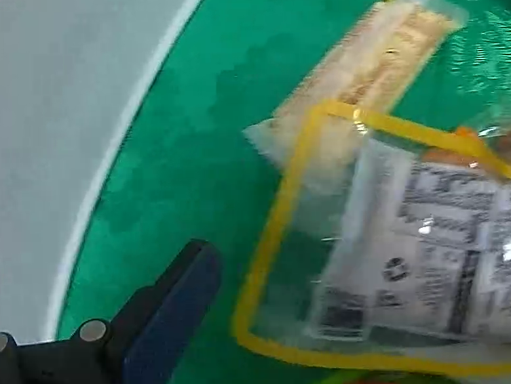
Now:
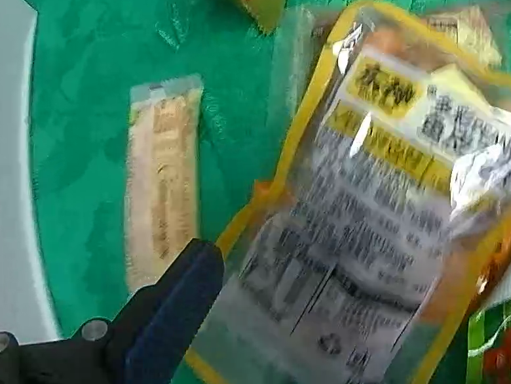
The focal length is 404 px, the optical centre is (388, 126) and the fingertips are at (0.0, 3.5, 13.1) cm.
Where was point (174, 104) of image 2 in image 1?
[435, 17]
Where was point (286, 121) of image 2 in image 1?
out of view
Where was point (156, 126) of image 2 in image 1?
[408, 19]
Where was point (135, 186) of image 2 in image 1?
[354, 45]
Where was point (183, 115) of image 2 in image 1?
[435, 31]
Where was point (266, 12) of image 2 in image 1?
out of view
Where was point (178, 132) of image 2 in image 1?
[424, 39]
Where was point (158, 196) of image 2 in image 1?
[372, 69]
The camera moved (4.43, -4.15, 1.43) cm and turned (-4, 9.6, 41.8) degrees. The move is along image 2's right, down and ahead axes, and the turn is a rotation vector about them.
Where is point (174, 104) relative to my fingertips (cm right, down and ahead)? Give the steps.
In image 1: (435, 17)
Lens distortion: too large to triangulate
Depth ≈ 15.7 cm
Right of the camera ≈ -9.3 cm
Down from the camera ≈ -1.0 cm
Offset = (right, down, depth) − fingertips = (-9.3, -1.0, 15.7) − (0.0, 3.5, 13.1) = (-9.3, -4.5, 2.6) cm
Between the fingers? no
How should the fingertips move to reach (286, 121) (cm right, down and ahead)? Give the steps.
In image 1: out of view, so can't triangulate
Depth ≈ 15.3 cm
Right of the camera = (x − centre x) × depth / focal length = (286 − 388) × 15.3 / 404 = -3.9 cm
Down from the camera = (y − centre y) × depth / focal length = (121 − 126) × 15.3 / 404 = -0.2 cm
Offset = (right, down, depth) − fingertips = (-3.9, -0.2, 15.3) − (0.0, 3.5, 13.1) = (-3.9, -3.7, 2.2) cm
Between the fingers? no
